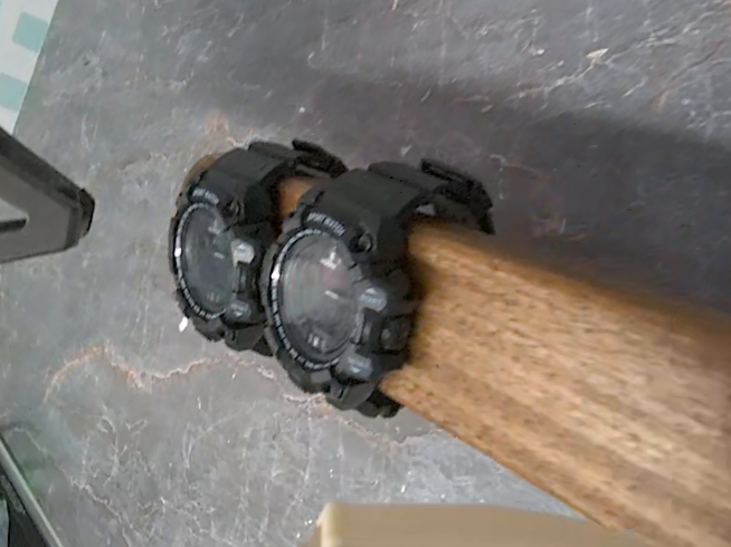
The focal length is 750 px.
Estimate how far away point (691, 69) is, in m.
0.257
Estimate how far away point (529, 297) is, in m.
0.184
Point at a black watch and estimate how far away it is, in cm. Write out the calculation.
Location: (340, 296)
Opposite edges: (282, 227), (416, 298)
Apparent span = √((416 − 282)² + (298 − 227)²) = 152 px
Real span ≈ 4.6 cm
Distance = focal length × real span / apparent span = 750 × 4.6 / 152 = 22.7 cm
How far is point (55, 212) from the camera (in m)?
0.256
